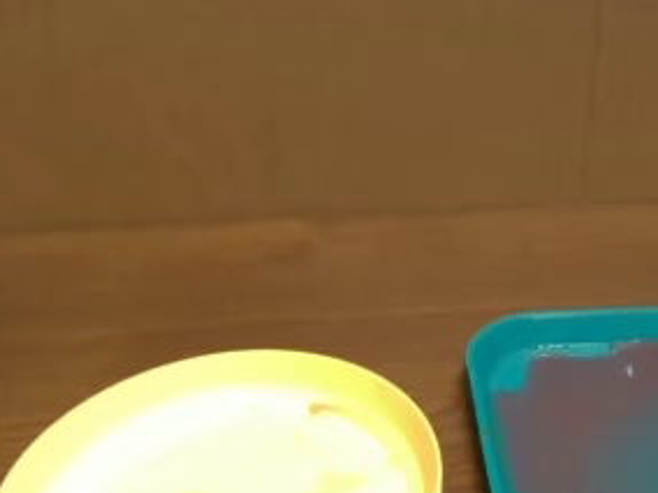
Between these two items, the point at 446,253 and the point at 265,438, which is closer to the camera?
the point at 265,438

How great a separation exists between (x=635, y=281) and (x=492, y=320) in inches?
4.33

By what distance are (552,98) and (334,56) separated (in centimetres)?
17.1

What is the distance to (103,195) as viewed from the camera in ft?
2.108

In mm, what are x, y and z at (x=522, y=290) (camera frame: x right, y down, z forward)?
(128, 29, 491)

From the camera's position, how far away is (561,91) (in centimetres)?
58.3

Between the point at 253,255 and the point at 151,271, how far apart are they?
75 millimetres

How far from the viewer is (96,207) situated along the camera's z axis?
647 mm

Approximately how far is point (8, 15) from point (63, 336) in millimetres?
261

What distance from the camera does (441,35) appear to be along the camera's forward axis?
573 mm

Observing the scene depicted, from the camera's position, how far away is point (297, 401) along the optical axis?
0.372 m

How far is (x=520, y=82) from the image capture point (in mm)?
583

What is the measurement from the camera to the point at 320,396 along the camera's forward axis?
0.370 meters

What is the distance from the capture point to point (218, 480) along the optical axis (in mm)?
333

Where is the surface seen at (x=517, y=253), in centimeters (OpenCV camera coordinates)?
(13.7, 0.5, 53.8)

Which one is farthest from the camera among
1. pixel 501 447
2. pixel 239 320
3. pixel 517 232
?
pixel 517 232

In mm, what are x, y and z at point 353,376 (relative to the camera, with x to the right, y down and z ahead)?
(12, 64, 366)

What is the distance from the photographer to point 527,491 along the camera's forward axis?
12.55 inches

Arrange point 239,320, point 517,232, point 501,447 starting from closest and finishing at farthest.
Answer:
1. point 501,447
2. point 239,320
3. point 517,232

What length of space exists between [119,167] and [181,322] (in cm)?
20.0

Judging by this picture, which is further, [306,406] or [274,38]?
[274,38]

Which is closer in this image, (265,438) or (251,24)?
(265,438)

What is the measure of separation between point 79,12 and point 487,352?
0.397 meters
